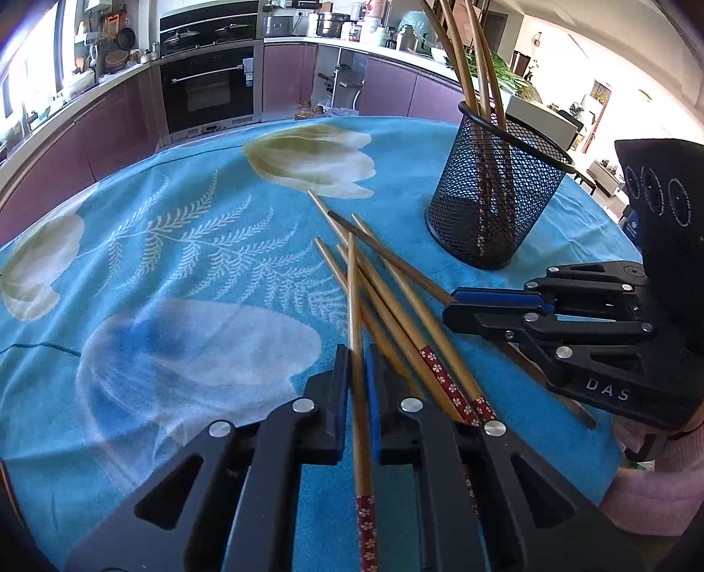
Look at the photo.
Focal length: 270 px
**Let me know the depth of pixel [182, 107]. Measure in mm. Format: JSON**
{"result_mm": 1475}

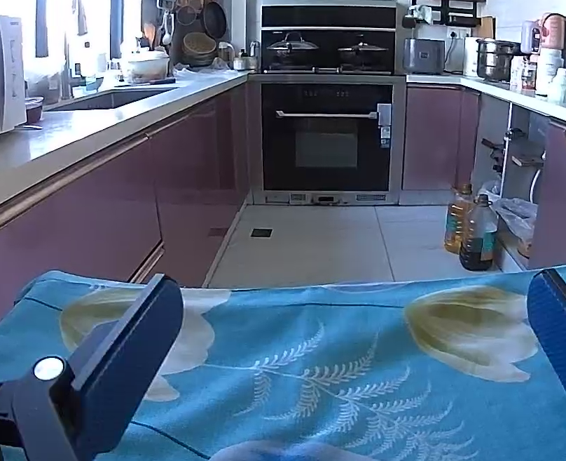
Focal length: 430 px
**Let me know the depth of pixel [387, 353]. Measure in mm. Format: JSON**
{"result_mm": 340}

